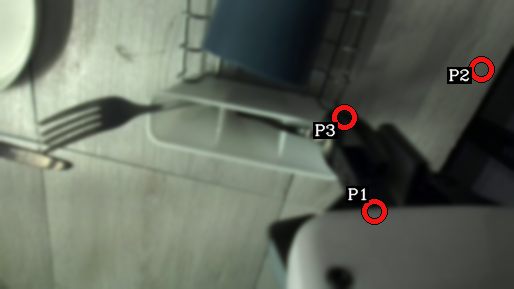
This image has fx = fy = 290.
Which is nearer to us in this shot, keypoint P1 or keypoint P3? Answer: Keypoint P1
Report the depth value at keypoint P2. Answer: Approx. 0.279 m
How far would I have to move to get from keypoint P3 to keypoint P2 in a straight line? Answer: Approx. 0.218 m
